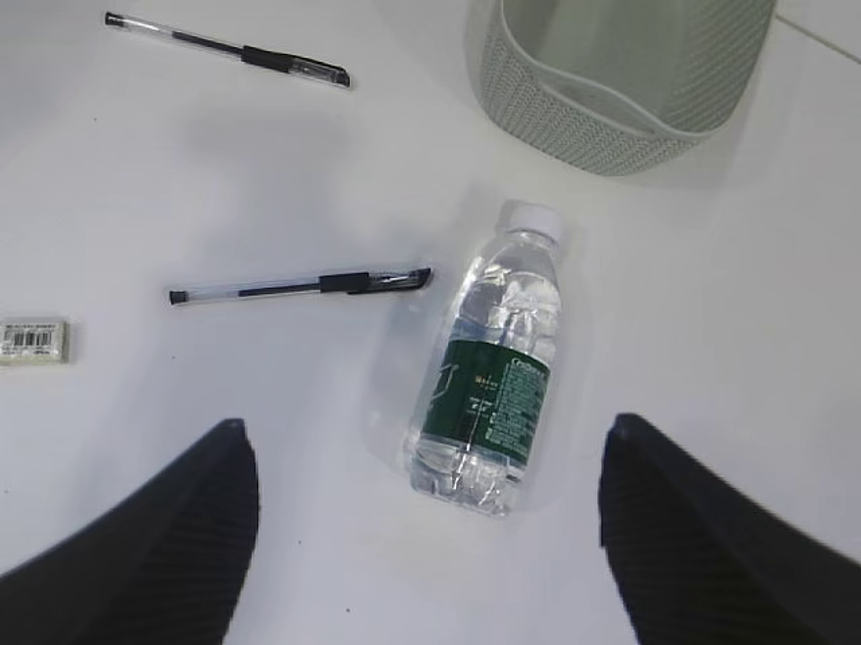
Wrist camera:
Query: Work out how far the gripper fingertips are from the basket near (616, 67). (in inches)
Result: 16.8 in
